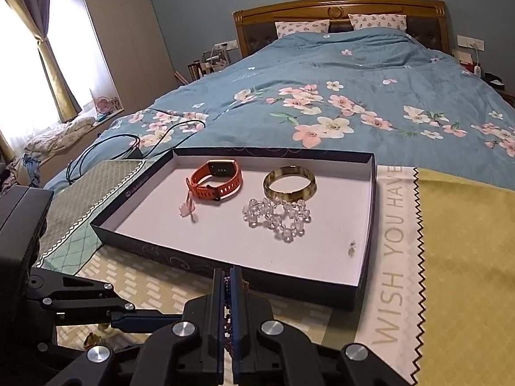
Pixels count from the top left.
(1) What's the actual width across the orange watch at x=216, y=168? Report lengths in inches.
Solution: 2.8 in.
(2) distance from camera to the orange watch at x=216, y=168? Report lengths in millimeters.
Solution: 360 mm.
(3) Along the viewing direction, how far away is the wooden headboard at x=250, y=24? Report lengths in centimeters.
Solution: 195.7 cm.
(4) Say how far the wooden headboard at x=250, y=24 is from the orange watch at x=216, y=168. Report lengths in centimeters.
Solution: 224.1 cm.
